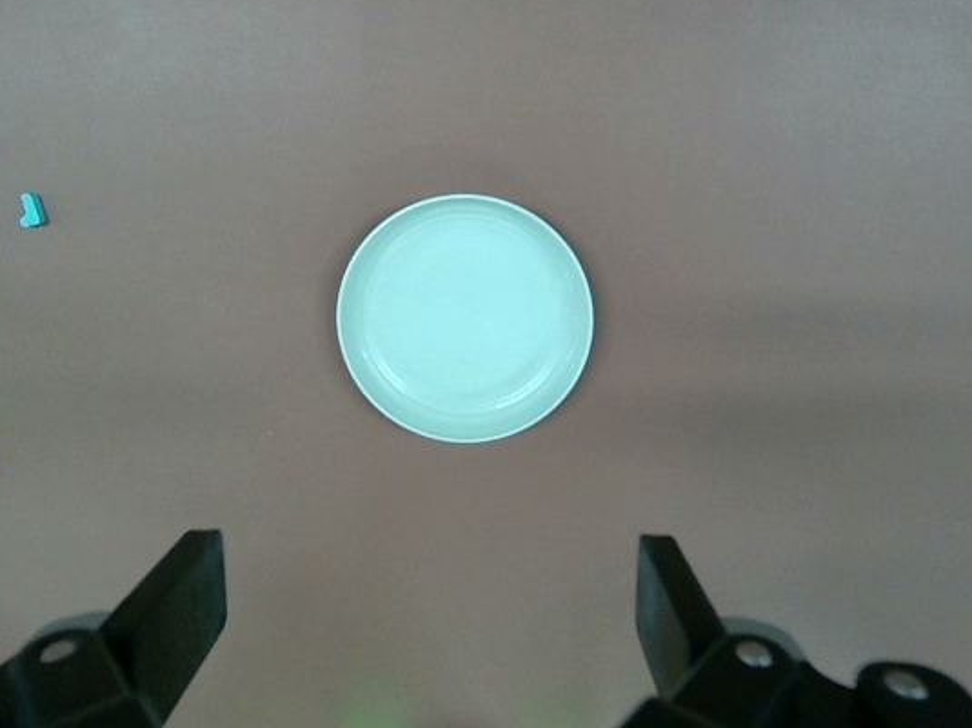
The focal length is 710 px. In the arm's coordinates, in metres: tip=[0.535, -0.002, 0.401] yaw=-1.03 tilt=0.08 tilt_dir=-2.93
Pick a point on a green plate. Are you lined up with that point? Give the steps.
Green plate: at (466, 300)
Spot straight below the gripper: (478, 274)
Gap right in the image ≈ -0.010 m
Gap up in the image ≈ -0.021 m
Image right, in the arm's axes = (cos(yaw), sin(yaw)) = (cos(-1.03), sin(-1.03)) = (0.515, -0.857)
Image up, in the arm's axes = (-sin(yaw), cos(yaw)) = (0.857, 0.515)
Move = gap right × image right + gap up × image up = -0.010 × (0.515, -0.857) + (-0.021) × (0.857, 0.515) = (-0.023, -0.002) m
New position = tip + move = (0.535, -0.002) + (-0.023, -0.002) = (0.512, -0.004) m
Distance to move = √((-0.023)² + (-0.002)²) = 0.023 m
Lined up (within 0.02 m)? 0.023 ≥ 0.02, so no
